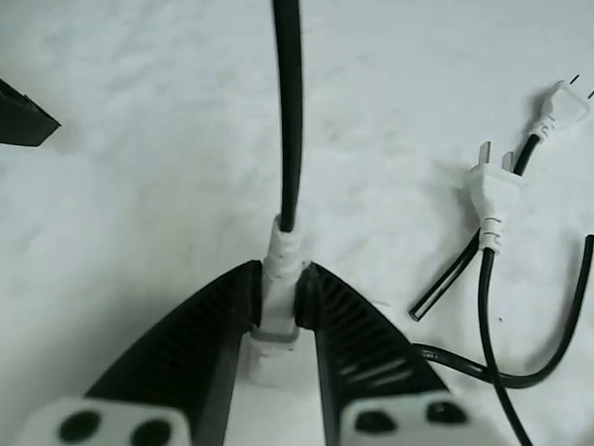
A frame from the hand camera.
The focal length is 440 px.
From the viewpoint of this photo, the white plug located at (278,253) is 0.125m away.
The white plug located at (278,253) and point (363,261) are 0.068m apart.
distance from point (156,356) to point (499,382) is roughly 0.127m
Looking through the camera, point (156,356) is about 0.092m away.
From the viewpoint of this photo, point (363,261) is 0.184m away.
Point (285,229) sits 0.121m from the camera.
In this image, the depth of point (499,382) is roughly 0.162m.
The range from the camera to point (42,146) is 0.189m.
